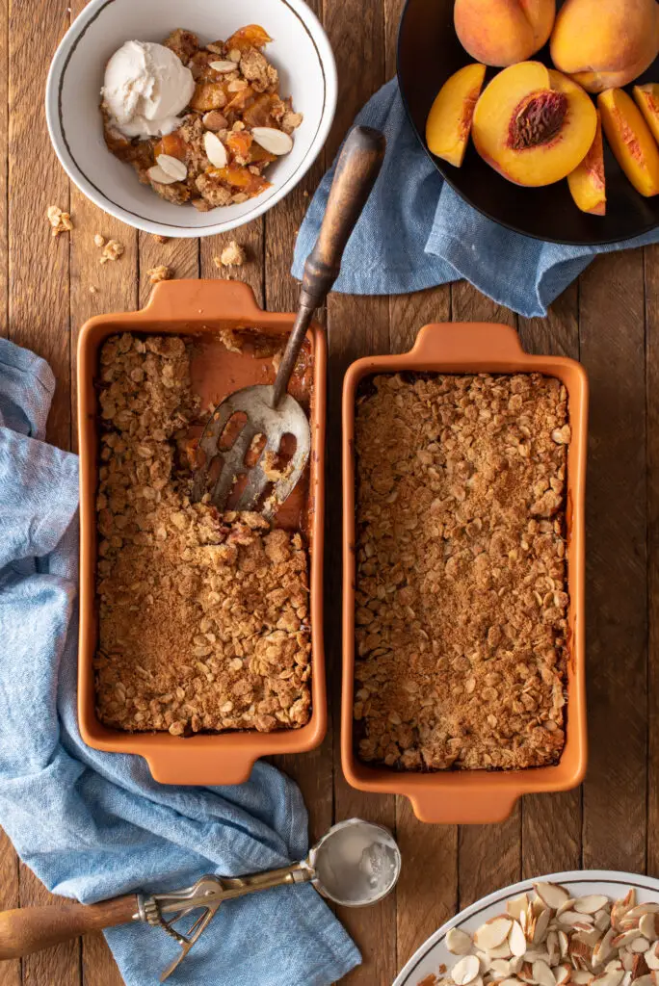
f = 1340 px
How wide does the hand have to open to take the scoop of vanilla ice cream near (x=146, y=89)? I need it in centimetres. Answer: About 5.4 cm.
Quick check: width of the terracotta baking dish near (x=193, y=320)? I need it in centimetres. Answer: Looks like 13.7 cm.
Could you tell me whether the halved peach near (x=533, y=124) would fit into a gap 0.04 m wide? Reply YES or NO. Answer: NO.
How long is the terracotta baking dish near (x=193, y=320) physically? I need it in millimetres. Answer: Looks like 287 mm.
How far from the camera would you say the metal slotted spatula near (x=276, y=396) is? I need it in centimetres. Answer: It's about 79.0 cm away.
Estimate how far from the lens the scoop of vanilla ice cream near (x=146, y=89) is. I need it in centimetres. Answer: 77.5 cm from the camera.
